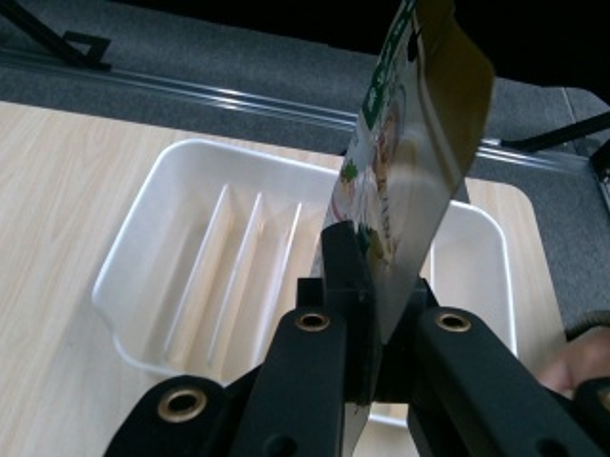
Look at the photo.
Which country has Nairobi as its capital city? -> Kenya
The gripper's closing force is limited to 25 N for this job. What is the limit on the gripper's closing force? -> 25 N
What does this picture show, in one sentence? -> A black gripper is holding a printed packet over a white divided tray on a light wooden table.
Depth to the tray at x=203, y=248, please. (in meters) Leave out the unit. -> 0.288
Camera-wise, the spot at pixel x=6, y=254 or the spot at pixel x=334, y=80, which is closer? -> spot at pixel x=6, y=254
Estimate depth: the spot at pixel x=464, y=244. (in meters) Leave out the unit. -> 0.306
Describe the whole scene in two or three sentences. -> A black gripper holds a thin, upright printed packet above a white plastic tray with narrow dividers. The tray sits on a light wood-grain tabletop, with grey carpet-like material and metal rails behind it. Part of a person's hand is visible at the right edge.
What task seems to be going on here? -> The gripper seems to be putting a packet into the divided tray or taking it out.
